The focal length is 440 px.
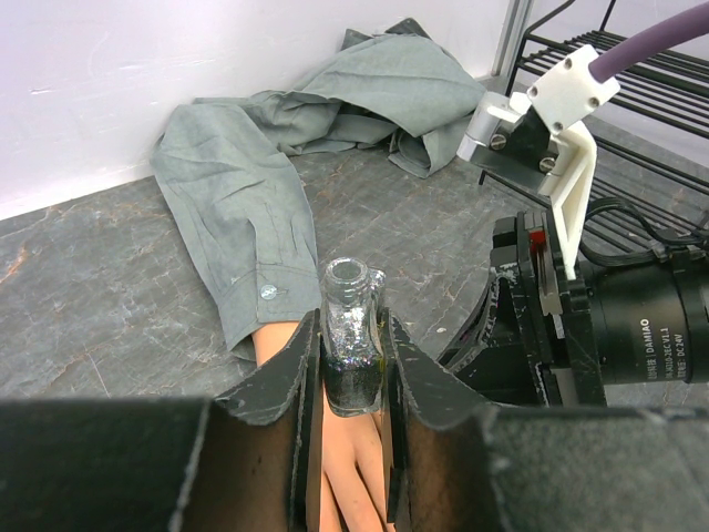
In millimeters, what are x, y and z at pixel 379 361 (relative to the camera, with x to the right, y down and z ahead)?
(5, 25, 114)

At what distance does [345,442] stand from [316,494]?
6.89 inches

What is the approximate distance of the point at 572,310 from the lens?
0.156 meters

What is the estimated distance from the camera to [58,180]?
45.9 cm

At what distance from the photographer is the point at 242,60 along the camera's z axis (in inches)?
20.22

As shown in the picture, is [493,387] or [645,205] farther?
[645,205]

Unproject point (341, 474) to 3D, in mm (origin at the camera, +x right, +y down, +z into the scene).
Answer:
(-11, 121, 251)

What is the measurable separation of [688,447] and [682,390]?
38.3cm

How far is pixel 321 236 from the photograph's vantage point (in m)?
0.438

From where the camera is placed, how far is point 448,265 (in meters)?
0.418

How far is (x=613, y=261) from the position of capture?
0.185 m

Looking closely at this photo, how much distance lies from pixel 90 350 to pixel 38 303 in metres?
0.077

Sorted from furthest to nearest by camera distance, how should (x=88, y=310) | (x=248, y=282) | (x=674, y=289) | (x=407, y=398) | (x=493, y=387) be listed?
(x=88, y=310), (x=248, y=282), (x=493, y=387), (x=674, y=289), (x=407, y=398)

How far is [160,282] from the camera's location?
1.256ft

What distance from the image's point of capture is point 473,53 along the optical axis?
75.9 centimetres

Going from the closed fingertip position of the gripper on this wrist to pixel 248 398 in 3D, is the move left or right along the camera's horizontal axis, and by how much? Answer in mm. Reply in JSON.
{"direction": "left", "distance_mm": 19}

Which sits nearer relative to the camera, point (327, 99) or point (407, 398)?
point (407, 398)

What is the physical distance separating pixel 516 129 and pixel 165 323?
0.306m

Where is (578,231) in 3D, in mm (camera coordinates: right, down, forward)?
(82, -14, 163)

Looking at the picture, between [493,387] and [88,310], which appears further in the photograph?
[88,310]

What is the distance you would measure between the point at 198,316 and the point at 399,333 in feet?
0.921

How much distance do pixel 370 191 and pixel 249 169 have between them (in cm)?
13.7

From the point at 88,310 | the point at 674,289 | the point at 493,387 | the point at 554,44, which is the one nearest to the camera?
the point at 674,289

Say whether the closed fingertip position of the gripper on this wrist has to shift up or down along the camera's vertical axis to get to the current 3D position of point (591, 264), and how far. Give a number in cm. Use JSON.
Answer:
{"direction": "up", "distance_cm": 2.0}

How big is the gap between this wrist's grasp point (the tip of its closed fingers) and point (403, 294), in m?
0.243

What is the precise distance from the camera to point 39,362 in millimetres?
320

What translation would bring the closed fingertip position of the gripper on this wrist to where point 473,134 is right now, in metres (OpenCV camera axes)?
(0.044, -0.069, 0.015)
